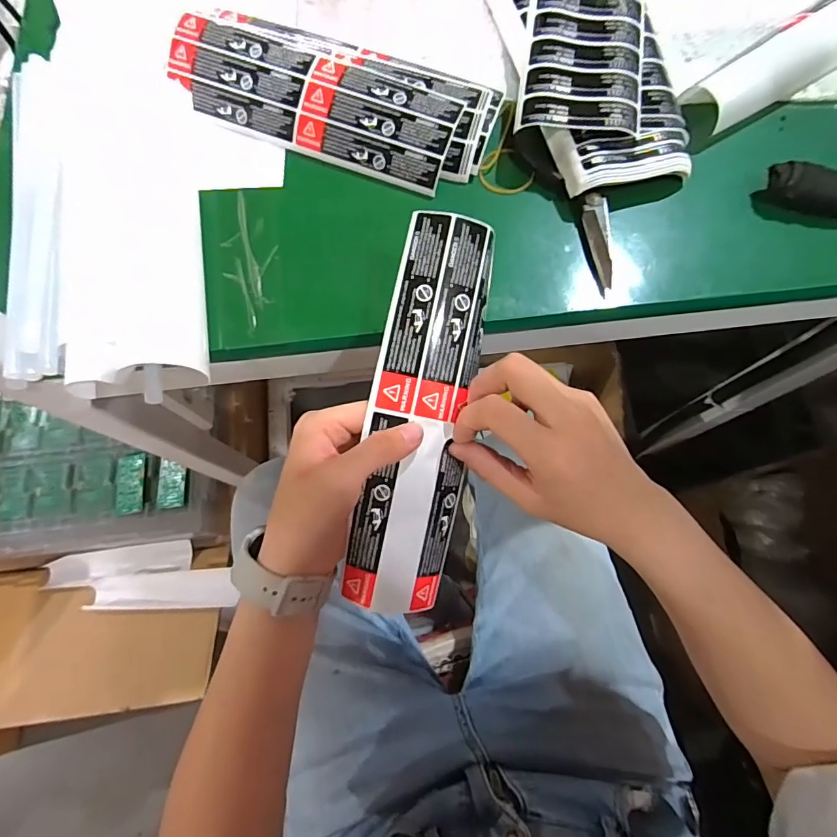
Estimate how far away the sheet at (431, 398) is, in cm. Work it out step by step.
Edge pixels: (449, 213), (390, 615)
True size: about 25.0 cm
Size in pixels = sqrt((449 - 390)^2 + (615 - 213)^2) = 406 px
Focal length: about 480 px
Depth = focal length * true size / size in pixels = 480 * 25.0 / 406 = 29.6 cm
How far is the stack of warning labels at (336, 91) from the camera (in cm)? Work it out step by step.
Edge pixels: (169, 44), (485, 150)
True size: about 26.3 cm
Size in pixels = sqrt((485 - 169)^2 + (150 - 44)^2) = 333 px
Depth = focal length * true size / size in pixels = 480 * 26.3 / 333 = 37.9 cm
